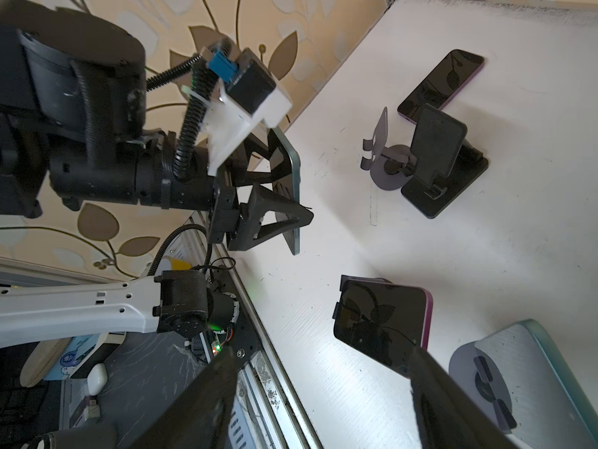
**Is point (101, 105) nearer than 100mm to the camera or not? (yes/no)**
No.

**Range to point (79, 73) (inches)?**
Approx. 6.4in.

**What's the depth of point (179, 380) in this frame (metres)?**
Approx. 0.519m.

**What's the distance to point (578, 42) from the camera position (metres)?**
Approx. 0.329m.

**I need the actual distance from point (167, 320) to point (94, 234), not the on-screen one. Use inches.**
Approx. 15.1in.

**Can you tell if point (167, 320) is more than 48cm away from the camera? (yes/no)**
No.

